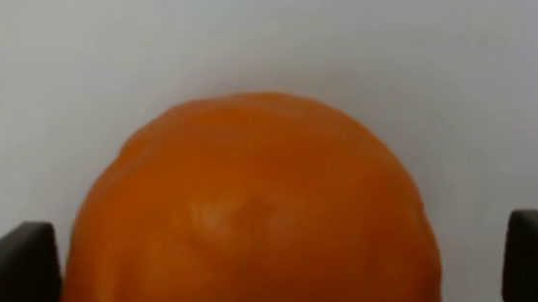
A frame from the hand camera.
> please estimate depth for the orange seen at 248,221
~3.2 inches
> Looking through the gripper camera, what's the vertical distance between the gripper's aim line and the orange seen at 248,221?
up 1.0 inches
